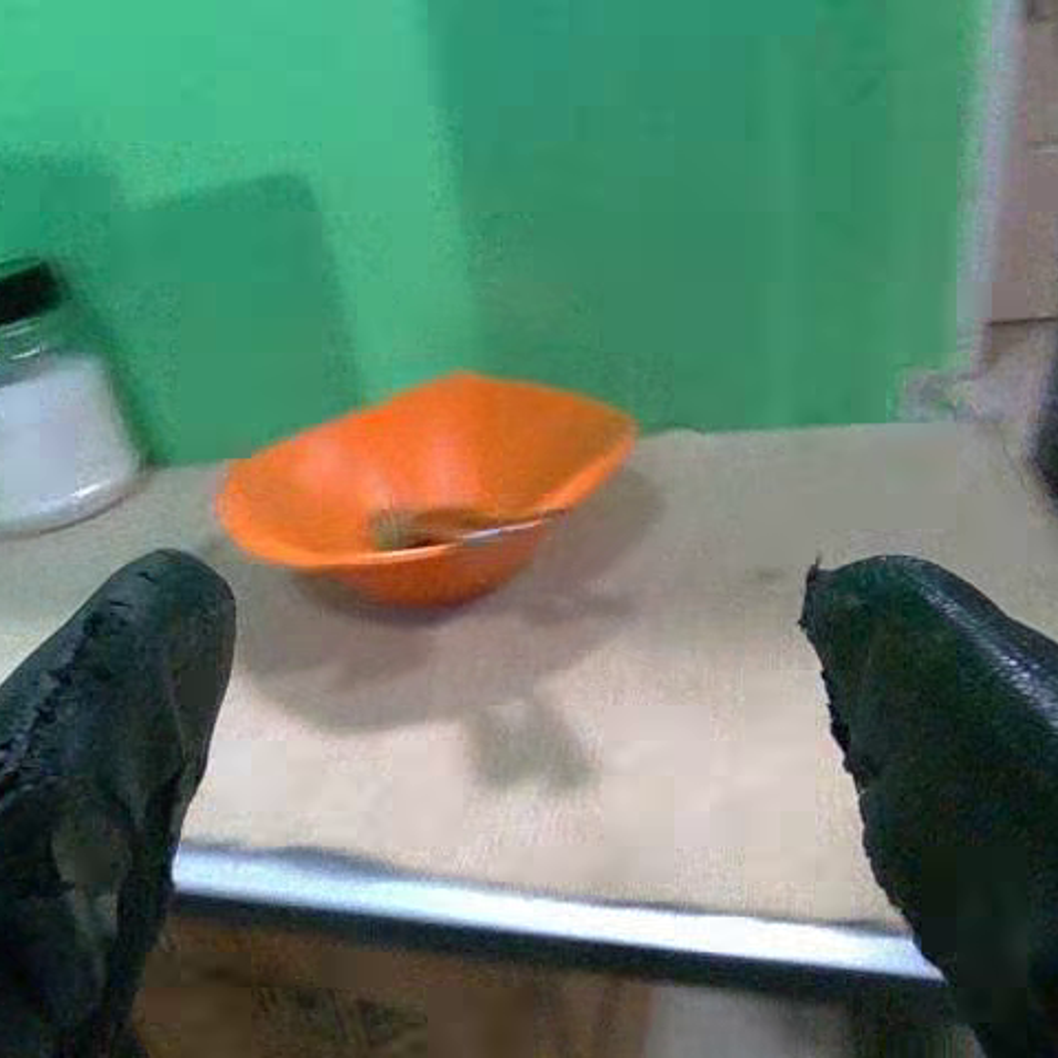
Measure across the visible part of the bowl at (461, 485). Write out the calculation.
Physical size ≈ 16.7 cm
Endpoints: (270, 561), (630, 419)
Size in pixels = √((630 - 270)² + (561 - 419)²) = 387 px
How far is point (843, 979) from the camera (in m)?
0.217
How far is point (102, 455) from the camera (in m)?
0.563
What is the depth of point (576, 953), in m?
0.238
